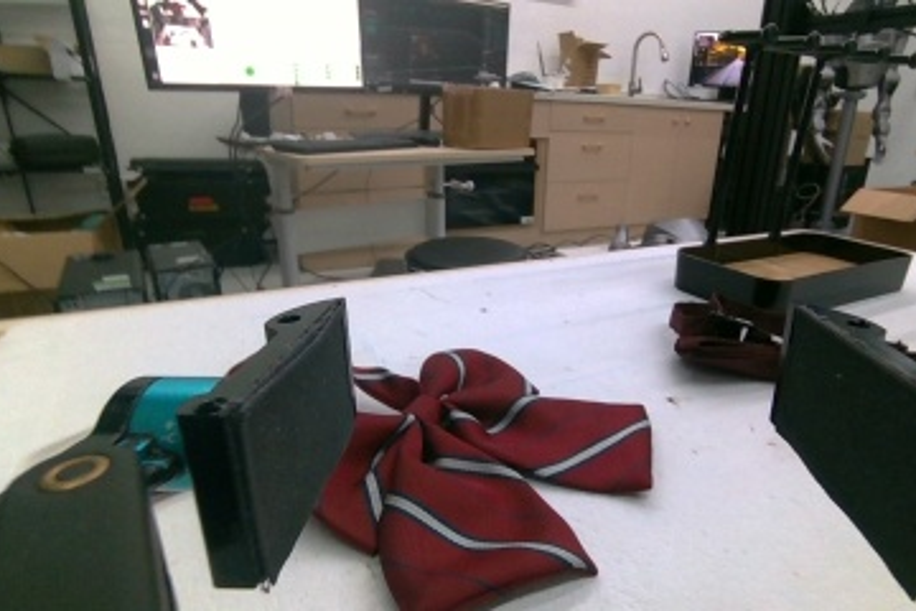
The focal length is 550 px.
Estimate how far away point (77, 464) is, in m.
0.059
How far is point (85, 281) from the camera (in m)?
1.264
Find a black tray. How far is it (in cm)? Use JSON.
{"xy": [856, 273], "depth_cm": 42.3}
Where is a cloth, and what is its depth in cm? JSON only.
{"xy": [431, 502], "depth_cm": 18.1}
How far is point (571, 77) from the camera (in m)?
3.012
